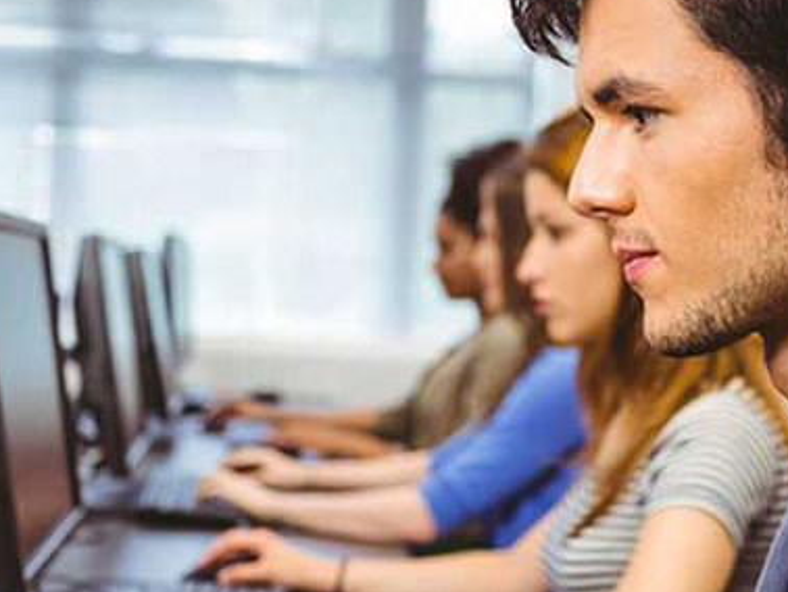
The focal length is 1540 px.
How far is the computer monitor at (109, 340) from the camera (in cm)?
218.0
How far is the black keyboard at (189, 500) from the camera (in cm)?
243.8
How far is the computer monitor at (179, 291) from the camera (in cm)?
420.7
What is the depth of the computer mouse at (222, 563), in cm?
195.4
